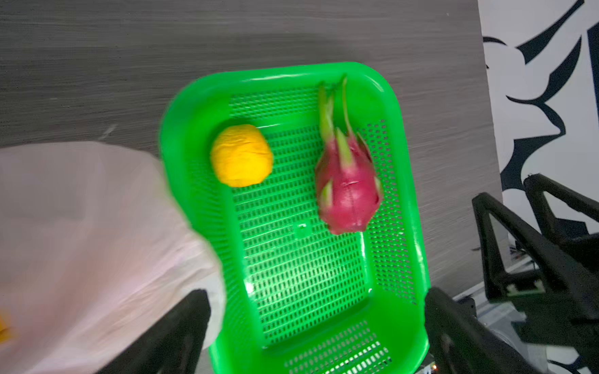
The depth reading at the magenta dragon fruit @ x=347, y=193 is 27 centimetres.
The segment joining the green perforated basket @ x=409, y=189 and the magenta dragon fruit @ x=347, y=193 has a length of 9 centimetres.
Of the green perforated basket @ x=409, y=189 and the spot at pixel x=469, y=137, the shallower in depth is the green perforated basket @ x=409, y=189.
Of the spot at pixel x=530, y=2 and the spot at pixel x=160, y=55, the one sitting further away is the spot at pixel x=530, y=2.
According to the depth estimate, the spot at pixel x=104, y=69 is 27 centimetres from the camera.
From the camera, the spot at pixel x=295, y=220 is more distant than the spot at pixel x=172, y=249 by 18 centimetres.
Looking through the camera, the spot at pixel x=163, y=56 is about 29 centimetres away.
